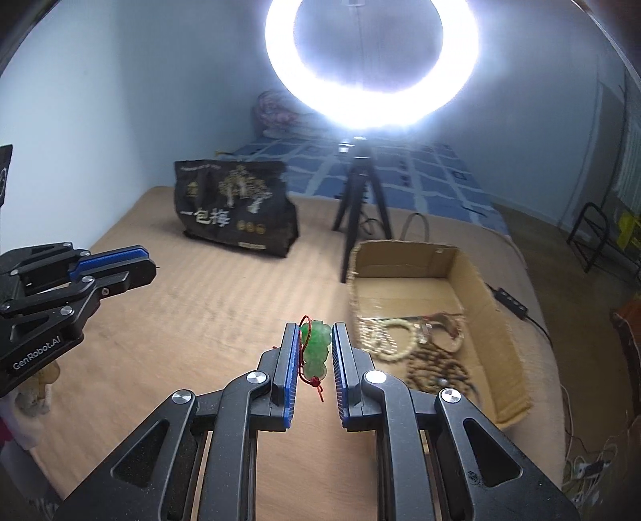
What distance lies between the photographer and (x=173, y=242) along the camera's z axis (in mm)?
427

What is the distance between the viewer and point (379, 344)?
0.883ft

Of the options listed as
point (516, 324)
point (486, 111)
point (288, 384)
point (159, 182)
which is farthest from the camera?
point (486, 111)

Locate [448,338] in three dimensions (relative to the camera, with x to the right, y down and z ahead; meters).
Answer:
(0.169, 0.092, 0.272)

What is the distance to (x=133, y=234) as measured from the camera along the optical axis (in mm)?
452

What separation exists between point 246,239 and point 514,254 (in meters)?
0.554

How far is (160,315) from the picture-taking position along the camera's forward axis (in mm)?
301

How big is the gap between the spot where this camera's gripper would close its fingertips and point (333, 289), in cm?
21.8

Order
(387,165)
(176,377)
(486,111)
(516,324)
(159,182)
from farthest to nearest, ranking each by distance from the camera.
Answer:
(486,111) → (387,165) → (159,182) → (516,324) → (176,377)

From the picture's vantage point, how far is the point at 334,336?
0.112 meters

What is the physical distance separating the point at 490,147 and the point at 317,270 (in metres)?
1.541

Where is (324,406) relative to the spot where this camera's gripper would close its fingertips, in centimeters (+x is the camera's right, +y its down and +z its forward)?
(0.8, 10.6, 9.3)

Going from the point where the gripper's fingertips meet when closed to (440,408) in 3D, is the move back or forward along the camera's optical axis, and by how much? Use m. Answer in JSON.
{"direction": "back", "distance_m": 0.068}

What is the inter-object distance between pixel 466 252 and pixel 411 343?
0.256 metres

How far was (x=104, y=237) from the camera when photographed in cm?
44.7

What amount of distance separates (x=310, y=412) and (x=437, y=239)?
0.382m

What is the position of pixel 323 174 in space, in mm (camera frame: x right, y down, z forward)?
(24, -268, 688)

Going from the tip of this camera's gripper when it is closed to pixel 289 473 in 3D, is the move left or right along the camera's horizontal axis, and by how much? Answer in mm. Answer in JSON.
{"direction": "left", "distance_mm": 25}

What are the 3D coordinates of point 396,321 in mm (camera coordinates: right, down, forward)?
(102, 69, 291)

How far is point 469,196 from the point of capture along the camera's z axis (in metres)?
0.641

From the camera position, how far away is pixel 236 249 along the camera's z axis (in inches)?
16.31

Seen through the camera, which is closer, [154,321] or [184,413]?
[184,413]

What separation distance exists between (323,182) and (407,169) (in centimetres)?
33.0

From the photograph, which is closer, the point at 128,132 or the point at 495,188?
the point at 128,132

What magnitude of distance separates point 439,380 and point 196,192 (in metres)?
0.456

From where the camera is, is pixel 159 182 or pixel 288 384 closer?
pixel 288 384

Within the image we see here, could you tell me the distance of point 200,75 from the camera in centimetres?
59.7
